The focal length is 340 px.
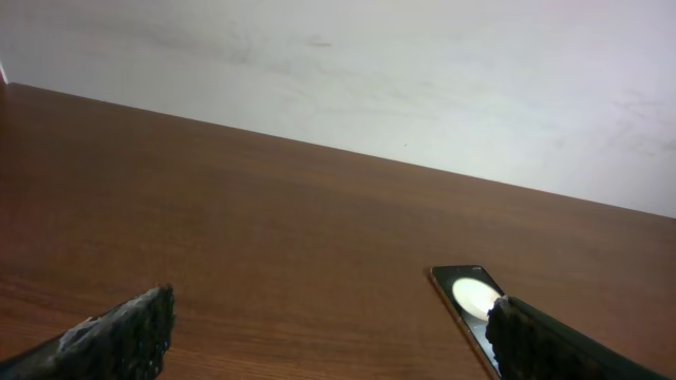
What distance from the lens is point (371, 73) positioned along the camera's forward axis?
0.561m

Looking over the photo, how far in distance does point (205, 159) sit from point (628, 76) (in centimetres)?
68.0

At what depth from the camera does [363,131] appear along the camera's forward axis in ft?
2.003

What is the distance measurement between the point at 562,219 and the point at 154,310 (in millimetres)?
643

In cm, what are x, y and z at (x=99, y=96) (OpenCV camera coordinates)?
(-41.6, -16.5, 59.2)

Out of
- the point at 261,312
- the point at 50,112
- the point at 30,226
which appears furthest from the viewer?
the point at 50,112

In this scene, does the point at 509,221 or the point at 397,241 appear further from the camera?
the point at 509,221

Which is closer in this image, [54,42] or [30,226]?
[30,226]

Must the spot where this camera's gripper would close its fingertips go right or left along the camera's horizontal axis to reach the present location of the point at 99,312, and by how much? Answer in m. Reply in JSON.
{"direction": "left", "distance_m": 0.183}

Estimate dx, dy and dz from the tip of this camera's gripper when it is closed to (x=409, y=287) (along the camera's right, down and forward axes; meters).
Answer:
(0.075, 0.067, 0.261)

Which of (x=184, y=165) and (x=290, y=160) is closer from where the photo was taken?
(x=184, y=165)

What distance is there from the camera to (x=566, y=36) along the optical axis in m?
0.524

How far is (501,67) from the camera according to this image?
55.0 centimetres

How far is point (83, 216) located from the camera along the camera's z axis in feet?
1.136

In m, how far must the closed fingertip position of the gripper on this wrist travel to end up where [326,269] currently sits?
0.264

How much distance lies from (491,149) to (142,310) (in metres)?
0.636

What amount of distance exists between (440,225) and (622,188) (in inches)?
17.36

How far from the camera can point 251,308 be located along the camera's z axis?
0.295 meters

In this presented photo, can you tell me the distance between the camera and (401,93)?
0.576 metres

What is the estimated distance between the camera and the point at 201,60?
55.9 centimetres

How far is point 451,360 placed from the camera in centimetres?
29.1

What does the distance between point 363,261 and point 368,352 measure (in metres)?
0.111

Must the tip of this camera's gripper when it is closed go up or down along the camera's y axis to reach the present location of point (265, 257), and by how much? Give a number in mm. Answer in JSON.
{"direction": "down", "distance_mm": 34}

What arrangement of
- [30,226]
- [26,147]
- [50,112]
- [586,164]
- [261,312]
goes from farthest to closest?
[586,164] → [50,112] → [26,147] → [30,226] → [261,312]

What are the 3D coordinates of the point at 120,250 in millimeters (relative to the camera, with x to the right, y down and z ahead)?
(-204, 56, 318)

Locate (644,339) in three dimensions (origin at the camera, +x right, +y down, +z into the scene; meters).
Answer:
(0.326, 0.158, 0.362)

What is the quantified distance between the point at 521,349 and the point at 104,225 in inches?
15.00
